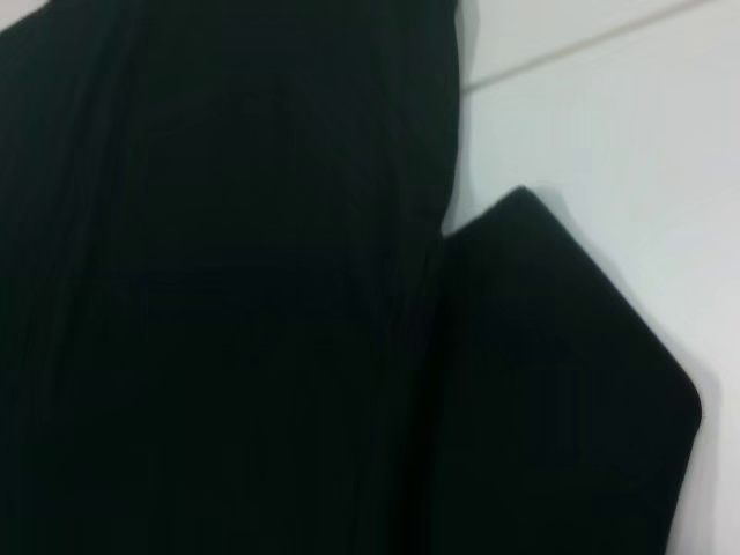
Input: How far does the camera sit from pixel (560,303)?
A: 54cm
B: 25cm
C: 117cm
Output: B
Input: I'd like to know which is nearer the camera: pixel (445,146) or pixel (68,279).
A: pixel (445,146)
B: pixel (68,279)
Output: A
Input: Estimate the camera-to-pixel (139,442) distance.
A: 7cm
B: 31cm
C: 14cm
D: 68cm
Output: B
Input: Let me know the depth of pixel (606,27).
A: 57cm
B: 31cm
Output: B
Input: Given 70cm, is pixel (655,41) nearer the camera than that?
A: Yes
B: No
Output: A
